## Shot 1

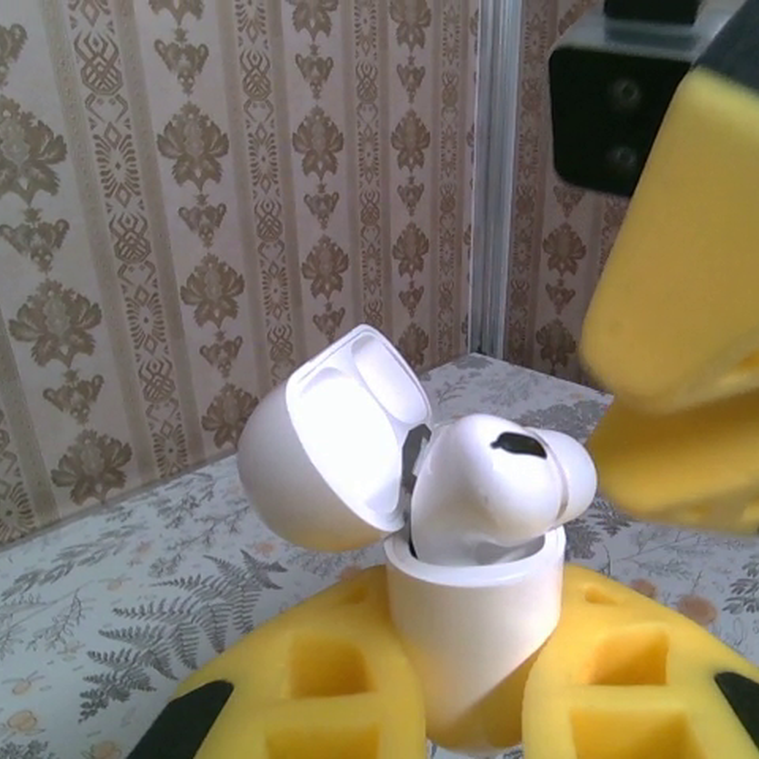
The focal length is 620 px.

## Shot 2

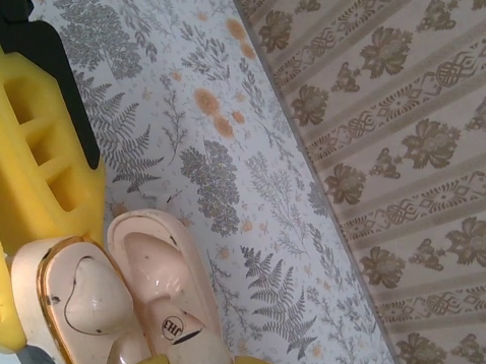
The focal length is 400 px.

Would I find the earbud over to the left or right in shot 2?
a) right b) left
b
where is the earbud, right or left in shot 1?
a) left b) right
b
